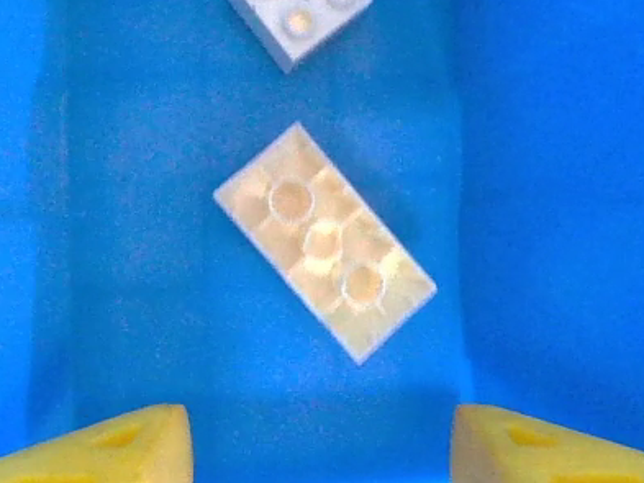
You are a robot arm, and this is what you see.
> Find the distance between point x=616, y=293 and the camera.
0.137 meters
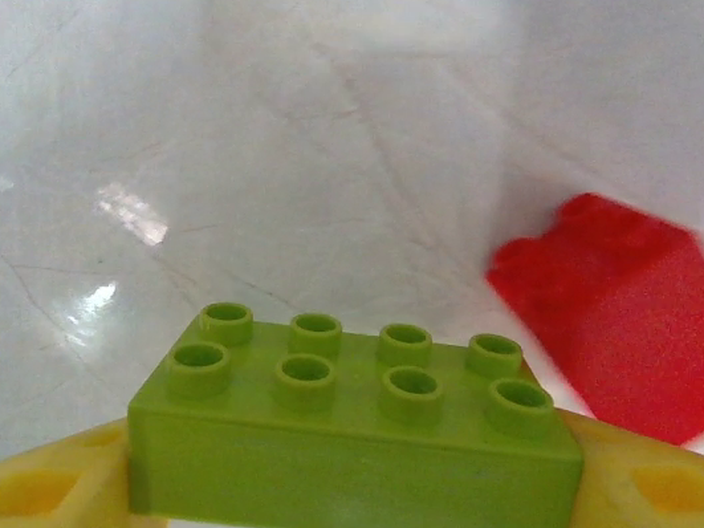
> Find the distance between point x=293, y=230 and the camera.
0.112 meters
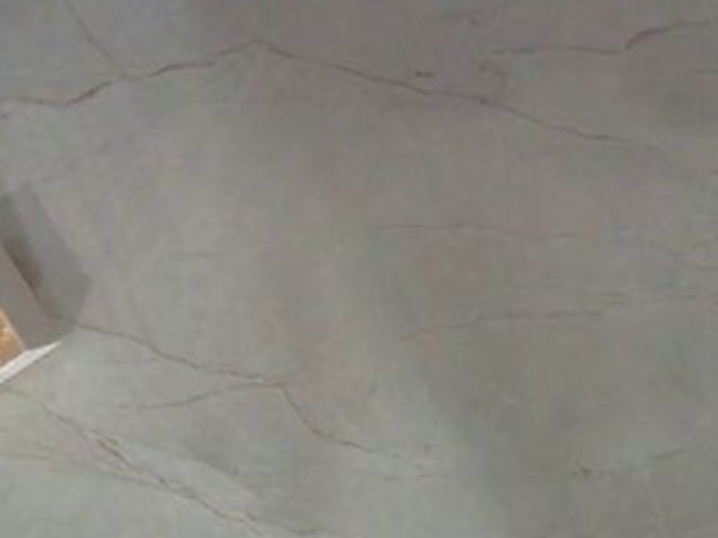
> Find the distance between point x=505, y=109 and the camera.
0.216 meters
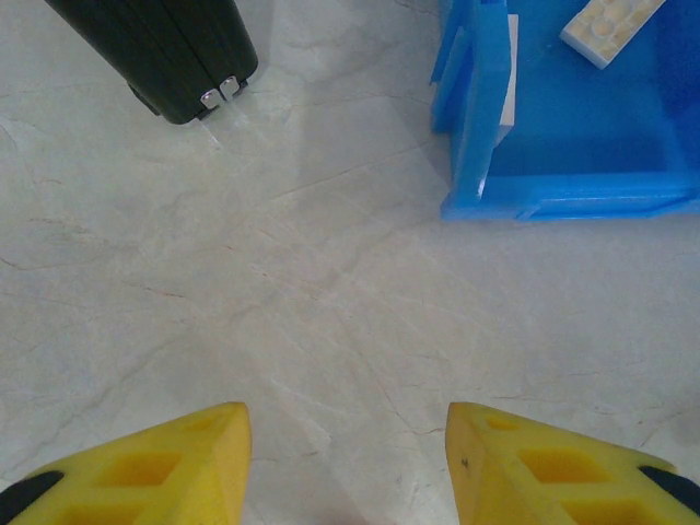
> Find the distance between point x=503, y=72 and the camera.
0.150 meters
